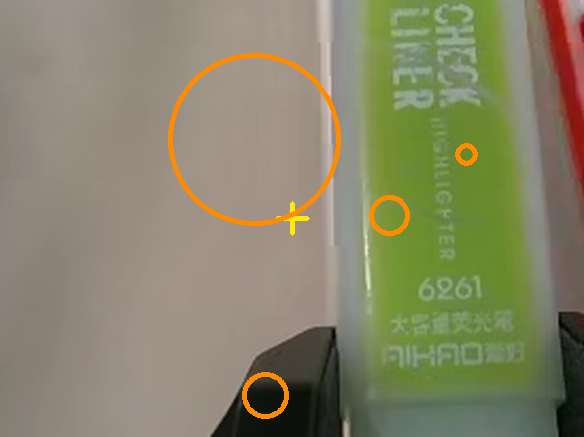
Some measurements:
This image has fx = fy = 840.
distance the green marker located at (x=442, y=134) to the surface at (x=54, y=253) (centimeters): 7.3
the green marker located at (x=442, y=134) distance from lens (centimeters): 9.4
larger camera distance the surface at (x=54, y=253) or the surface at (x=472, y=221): surface at (x=54, y=253)
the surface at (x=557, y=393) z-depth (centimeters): 8.6
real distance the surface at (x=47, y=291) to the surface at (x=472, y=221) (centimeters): 7.5
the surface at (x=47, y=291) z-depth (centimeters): 13.6
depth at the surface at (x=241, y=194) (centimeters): 14.2
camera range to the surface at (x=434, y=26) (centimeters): 9.8
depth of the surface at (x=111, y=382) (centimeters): 12.9
